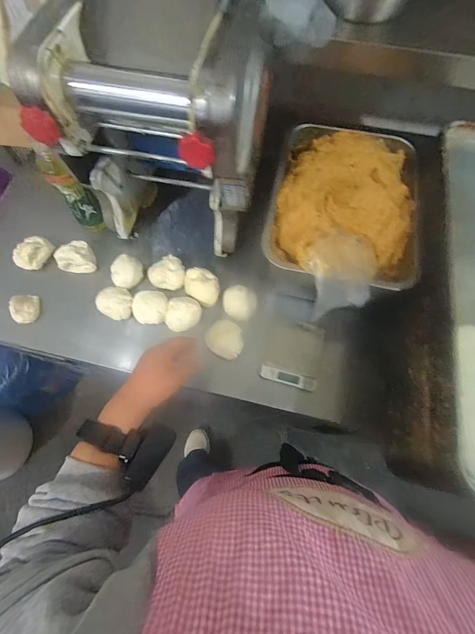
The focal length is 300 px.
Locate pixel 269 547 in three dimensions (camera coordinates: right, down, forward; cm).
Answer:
(2.1, 15.3, 20.3)

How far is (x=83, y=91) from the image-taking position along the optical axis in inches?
15.29

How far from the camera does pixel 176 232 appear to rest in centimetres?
69.0

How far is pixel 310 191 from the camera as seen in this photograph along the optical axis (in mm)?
515

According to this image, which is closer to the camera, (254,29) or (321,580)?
(321,580)

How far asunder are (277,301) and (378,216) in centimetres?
24.5

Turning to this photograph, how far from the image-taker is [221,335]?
1.886 ft

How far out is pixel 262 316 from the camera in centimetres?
66.0

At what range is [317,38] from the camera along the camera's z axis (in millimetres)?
470

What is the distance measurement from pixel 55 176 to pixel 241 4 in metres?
0.407

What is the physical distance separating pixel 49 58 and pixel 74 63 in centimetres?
4.2

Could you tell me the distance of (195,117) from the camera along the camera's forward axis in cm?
34.7

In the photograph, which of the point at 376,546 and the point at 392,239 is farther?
the point at 392,239

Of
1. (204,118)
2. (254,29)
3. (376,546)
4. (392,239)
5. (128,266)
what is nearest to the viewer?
(376,546)

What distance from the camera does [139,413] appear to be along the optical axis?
14.58 inches

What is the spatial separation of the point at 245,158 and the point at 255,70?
98 millimetres

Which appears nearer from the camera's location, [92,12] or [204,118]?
[204,118]

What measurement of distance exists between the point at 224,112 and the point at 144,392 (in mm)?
351

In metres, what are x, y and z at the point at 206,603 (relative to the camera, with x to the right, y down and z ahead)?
(-0.018, 0.161, 0.171)

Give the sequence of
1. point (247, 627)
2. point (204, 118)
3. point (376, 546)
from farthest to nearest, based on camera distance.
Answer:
point (204, 118), point (376, 546), point (247, 627)

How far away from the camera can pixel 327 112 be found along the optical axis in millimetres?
878

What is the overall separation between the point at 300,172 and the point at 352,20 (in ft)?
0.799

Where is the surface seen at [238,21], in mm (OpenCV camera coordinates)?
(1, -378, 372)
